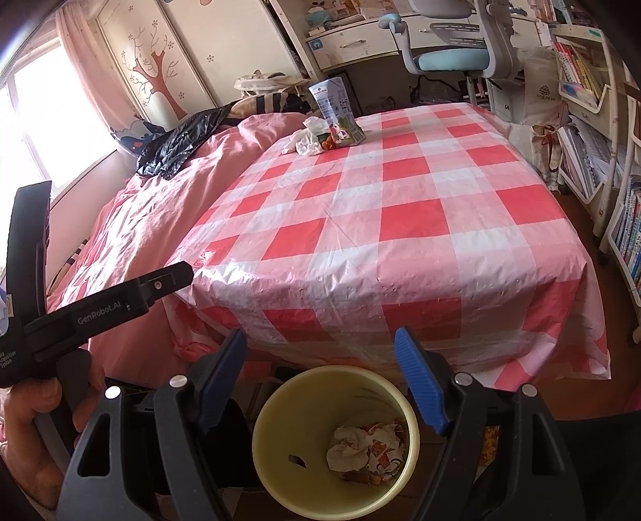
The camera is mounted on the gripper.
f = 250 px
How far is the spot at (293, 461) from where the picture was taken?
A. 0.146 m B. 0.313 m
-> B
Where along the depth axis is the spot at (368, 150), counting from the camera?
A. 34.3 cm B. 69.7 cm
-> A
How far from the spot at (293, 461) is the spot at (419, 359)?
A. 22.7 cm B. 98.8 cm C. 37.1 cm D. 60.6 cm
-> C
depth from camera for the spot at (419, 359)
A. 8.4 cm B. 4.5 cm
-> A
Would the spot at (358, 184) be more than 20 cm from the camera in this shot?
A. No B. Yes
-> B
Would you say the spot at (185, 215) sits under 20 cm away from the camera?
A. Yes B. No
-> B
